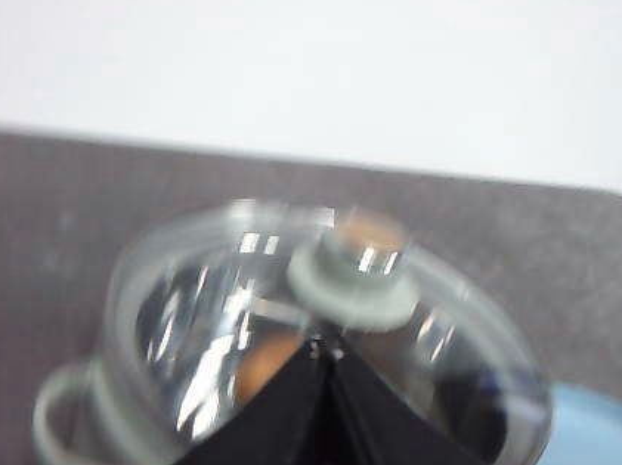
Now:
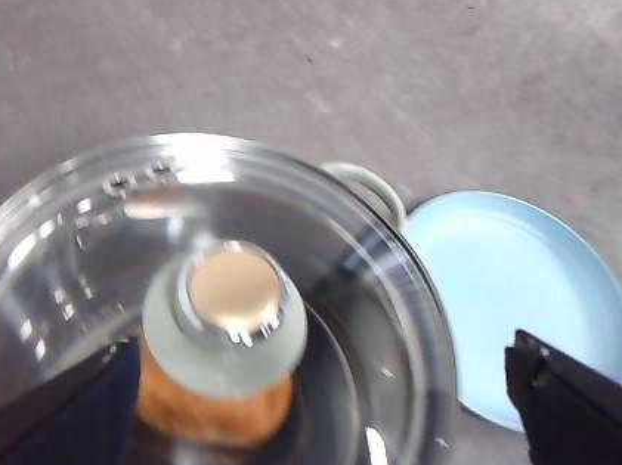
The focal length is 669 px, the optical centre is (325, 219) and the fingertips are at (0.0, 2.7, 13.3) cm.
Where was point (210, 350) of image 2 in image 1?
[342, 279]
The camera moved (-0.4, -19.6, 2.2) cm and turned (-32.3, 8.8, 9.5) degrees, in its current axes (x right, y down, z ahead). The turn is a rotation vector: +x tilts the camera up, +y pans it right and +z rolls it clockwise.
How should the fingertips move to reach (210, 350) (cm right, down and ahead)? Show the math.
In image 1: (342, 279)
Lens distortion: small
Corrected for the turn = (342, 279) rotated by (32.3, -8.8, -9.5) degrees = (208, -119)
Disparity in y = -119 - 350 = -469 px
Pixels from centre = -119 - 219 = -338 px
Depth = (focal length * move down - pixels from centre * move ahead) / disparity = (669 * (-19.6) - (-338) * 2.2) / (-469) = (-13112.4 - (-743.6)) / (-469) = -12368.8 / (-469) = 26.4 cm
Right of the camera = (x - centre x) * depth / focal length = (210 - 325) * 26.4 / 669 = -4.5 cm
Down from the camera = (y - centre y) * depth / focal length = (350 - 219) * 26.4 / 669 = 5.2 cm
Offset = (right, down, depth) - fingertips = (-4.5, 5.2, 26.4) - (0.0, 2.7, 13.3) = (-4.5, 2.5, 13.1) cm
Between the fingers? no
